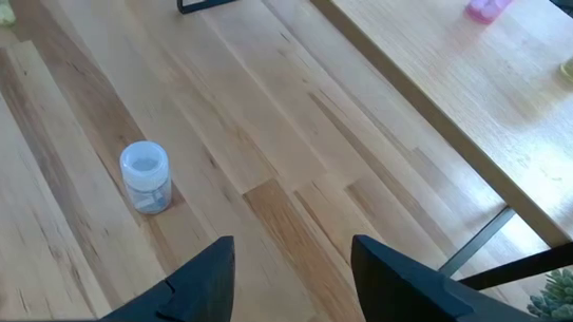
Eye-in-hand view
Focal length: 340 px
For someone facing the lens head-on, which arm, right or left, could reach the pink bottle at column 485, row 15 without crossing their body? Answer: left
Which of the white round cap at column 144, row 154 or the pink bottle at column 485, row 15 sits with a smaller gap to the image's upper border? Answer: the pink bottle
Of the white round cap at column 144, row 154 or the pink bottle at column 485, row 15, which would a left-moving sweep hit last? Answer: the white round cap
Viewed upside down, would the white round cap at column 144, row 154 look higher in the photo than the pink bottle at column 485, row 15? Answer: yes
